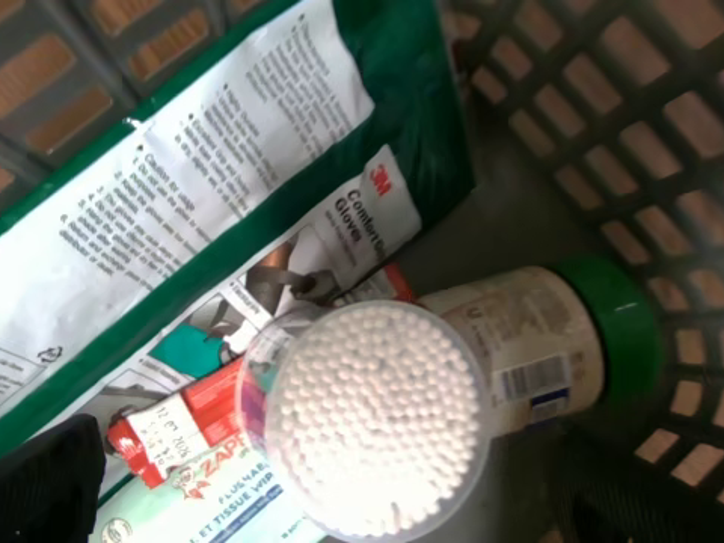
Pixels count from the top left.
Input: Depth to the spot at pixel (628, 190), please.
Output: 23.2 cm
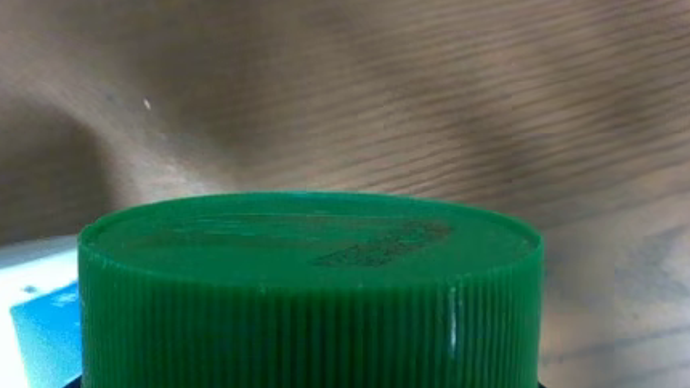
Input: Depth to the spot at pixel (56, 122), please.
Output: 19.8 cm
